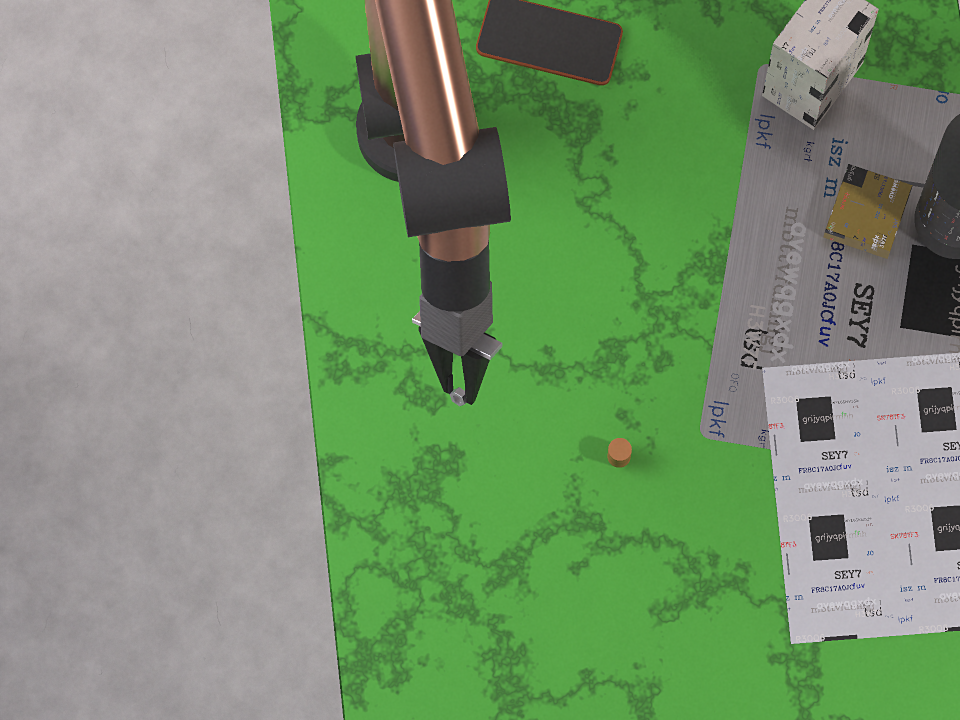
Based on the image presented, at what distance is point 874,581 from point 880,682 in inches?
4.17

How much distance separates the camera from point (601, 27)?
3.582 m

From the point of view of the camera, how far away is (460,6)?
3.599 m

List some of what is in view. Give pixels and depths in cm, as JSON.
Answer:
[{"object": "cylinder", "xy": [619, 452], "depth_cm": 343.0}]

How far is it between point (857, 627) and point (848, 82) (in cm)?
59.9

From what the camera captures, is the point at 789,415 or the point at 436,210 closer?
the point at 436,210

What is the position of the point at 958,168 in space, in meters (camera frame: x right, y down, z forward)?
(0.478, -0.191, 3.287)

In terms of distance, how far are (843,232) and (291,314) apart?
1.096 metres

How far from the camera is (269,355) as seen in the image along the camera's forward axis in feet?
14.333

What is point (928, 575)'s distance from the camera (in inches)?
134.75

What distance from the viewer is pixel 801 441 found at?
346.3cm

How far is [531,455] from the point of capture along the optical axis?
3462mm

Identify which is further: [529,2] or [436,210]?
[529,2]

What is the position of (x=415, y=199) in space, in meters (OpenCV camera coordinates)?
(-0.058, -0.145, 2.980)

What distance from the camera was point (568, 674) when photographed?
133.81 inches

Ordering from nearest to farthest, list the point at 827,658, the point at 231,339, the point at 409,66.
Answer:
1. the point at 409,66
2. the point at 827,658
3. the point at 231,339

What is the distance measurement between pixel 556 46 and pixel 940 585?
2.344 feet

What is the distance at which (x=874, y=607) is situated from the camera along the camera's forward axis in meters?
3.414
